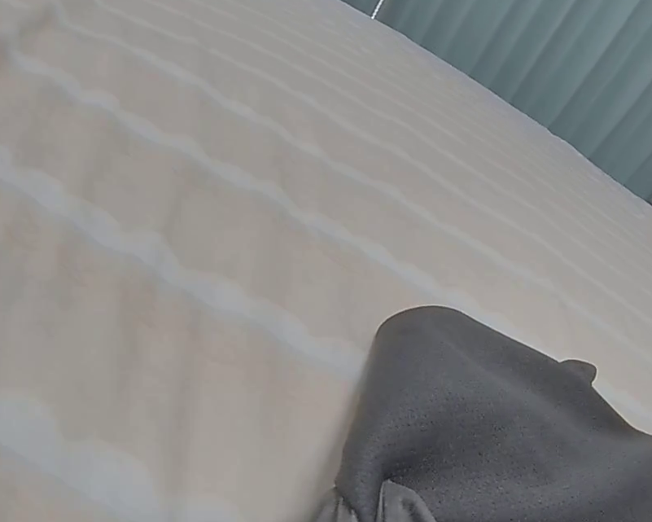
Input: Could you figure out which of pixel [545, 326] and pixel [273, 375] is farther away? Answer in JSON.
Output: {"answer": "pixel [545, 326]"}
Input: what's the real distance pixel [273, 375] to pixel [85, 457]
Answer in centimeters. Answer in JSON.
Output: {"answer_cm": 6.4}
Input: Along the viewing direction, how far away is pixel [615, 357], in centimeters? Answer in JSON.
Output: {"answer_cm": 26.2}
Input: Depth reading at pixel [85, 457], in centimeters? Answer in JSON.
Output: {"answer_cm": 9.6}
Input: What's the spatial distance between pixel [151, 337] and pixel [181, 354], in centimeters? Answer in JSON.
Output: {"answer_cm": 1.1}
